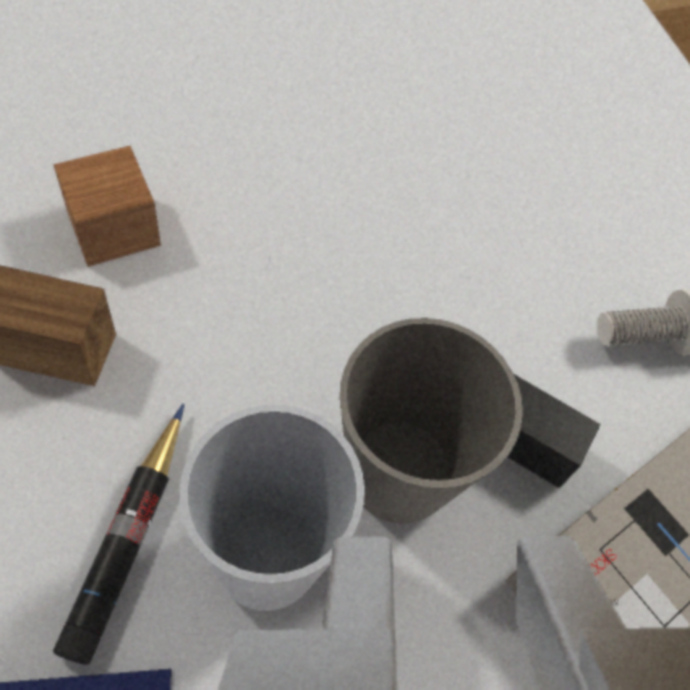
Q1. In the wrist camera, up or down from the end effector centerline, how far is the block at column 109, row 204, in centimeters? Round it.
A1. 8 cm up

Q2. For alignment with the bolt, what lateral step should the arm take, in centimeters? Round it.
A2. 15 cm right

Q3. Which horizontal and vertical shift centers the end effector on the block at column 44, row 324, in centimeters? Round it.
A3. 17 cm left / 2 cm up

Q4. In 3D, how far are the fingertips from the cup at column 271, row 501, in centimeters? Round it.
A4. approximately 24 cm

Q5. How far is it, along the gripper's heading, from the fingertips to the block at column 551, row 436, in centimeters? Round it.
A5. approximately 24 cm

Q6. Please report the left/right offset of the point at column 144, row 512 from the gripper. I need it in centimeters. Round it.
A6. 12 cm left

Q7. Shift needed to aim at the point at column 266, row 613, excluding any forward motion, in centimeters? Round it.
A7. 7 cm left / 11 cm down

